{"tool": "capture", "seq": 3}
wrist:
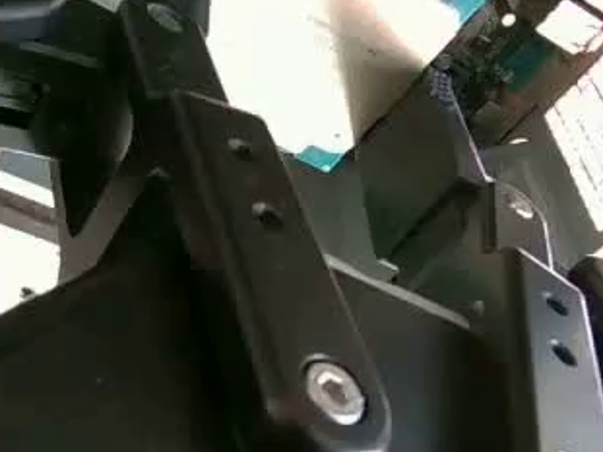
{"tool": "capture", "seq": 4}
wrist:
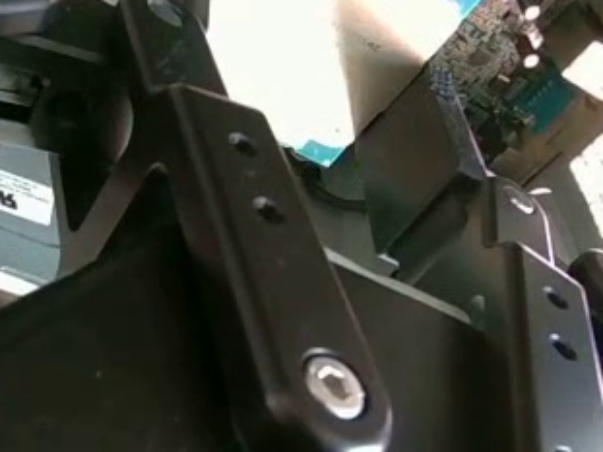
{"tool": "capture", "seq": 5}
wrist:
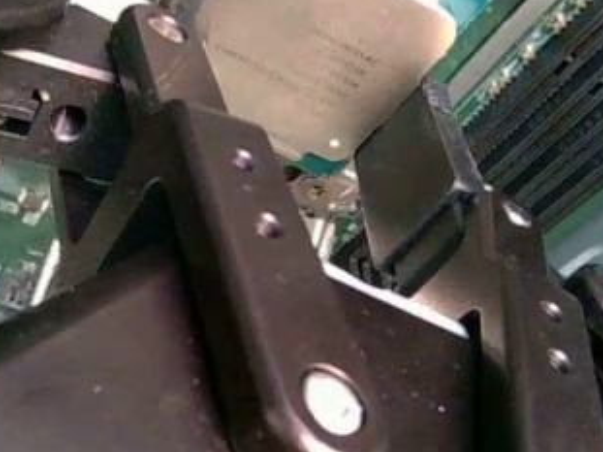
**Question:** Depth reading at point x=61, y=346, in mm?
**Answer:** about 59 mm

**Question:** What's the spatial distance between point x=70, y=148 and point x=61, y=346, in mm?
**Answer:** about 52 mm

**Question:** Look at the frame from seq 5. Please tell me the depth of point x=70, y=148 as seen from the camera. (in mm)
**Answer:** about 105 mm

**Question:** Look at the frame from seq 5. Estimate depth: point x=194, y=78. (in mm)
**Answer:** about 98 mm

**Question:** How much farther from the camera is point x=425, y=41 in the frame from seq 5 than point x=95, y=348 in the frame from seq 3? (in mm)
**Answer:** 71 mm

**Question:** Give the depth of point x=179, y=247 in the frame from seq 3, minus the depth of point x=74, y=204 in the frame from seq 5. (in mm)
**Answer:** -33 mm

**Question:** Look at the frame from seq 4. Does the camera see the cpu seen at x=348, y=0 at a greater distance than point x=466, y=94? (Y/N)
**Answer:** N

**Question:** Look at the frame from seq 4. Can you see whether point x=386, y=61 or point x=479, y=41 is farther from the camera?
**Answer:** point x=479, y=41

